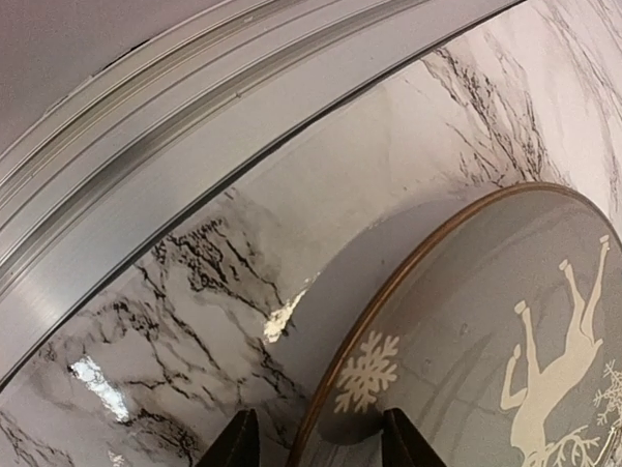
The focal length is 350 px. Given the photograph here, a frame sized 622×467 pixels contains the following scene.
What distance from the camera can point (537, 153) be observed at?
0.462 ft

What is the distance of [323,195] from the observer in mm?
106

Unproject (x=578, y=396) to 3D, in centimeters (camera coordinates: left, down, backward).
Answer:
(-14.0, 8.4, -13.2)

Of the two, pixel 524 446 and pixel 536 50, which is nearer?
pixel 524 446

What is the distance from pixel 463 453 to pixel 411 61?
0.507 ft

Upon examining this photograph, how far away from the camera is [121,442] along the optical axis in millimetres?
82

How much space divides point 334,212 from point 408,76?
6.2 cm

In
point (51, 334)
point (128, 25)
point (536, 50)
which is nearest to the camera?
point (51, 334)

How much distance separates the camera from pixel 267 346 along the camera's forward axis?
0.323 feet

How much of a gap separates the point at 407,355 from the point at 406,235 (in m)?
0.040

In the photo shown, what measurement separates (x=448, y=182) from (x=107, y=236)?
0.379 ft

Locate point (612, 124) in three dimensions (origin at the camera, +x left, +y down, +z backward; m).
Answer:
(-0.213, -0.080, -0.176)

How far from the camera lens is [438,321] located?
100 millimetres

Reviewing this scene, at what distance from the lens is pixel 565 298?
4.93 inches

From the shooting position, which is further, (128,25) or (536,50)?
(536,50)

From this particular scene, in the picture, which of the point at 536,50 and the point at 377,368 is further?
the point at 536,50

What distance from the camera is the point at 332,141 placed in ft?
0.356

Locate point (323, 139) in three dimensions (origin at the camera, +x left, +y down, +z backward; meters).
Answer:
(-0.004, -0.030, -0.108)

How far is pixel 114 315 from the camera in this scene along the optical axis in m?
0.086

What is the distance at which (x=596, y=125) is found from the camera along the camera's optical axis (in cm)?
16.7

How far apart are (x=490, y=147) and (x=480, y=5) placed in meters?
0.087

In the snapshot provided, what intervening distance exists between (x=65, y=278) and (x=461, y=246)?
118mm

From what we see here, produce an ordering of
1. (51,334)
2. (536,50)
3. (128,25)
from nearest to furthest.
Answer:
(51,334), (128,25), (536,50)
